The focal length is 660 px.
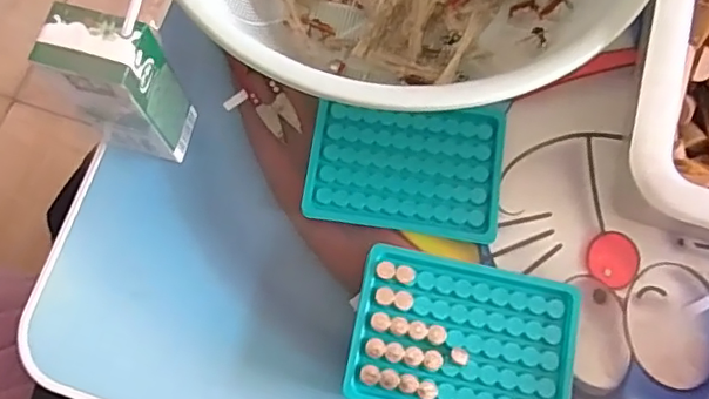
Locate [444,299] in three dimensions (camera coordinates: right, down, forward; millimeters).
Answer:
(55, 62, 410)

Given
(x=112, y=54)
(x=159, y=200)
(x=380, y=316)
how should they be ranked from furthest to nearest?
(x=159, y=200)
(x=380, y=316)
(x=112, y=54)

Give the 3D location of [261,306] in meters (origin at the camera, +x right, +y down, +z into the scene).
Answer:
(-0.061, 0.070, 0.431)

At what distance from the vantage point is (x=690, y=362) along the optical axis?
1.427 ft

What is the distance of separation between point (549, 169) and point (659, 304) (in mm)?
113

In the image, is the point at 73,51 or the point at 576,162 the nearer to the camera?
the point at 73,51

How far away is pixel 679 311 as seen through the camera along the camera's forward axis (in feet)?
1.455

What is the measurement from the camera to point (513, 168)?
46.5 centimetres

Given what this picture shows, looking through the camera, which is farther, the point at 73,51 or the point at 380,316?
the point at 380,316

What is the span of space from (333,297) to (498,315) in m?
0.105

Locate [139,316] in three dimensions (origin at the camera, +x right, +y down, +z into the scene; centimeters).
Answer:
(-14.0, 7.5, 42.2)

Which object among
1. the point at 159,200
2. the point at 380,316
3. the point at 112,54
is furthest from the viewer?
the point at 159,200

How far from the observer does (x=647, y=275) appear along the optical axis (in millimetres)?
449

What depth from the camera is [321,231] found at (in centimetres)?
44.2

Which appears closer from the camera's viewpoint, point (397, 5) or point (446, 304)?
point (446, 304)

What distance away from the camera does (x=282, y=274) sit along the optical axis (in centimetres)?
43.4

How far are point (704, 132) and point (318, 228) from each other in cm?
25.0

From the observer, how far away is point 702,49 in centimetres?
39.5

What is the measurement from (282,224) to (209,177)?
0.062m

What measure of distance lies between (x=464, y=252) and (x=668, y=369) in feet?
0.482

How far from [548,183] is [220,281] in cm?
23.5

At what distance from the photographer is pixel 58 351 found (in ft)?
1.361

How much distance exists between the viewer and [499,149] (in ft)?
1.495
